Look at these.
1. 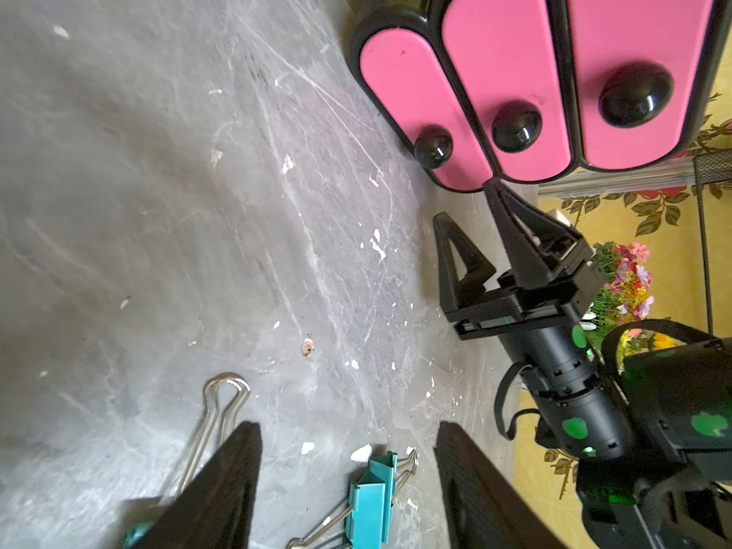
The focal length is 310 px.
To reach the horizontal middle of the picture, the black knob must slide left.
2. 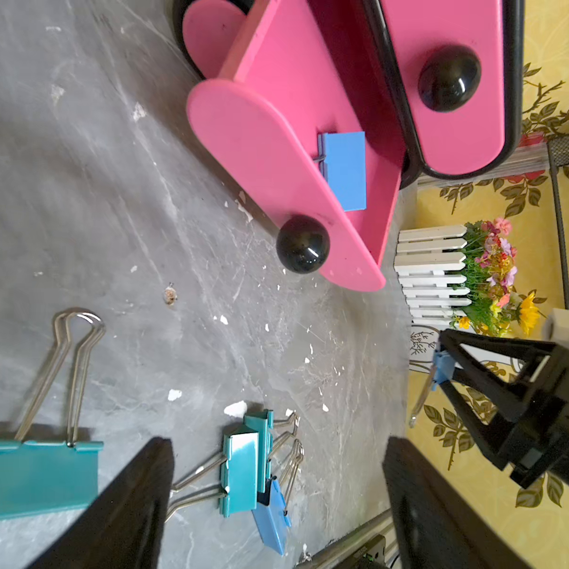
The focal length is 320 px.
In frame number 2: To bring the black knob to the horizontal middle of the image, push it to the left.
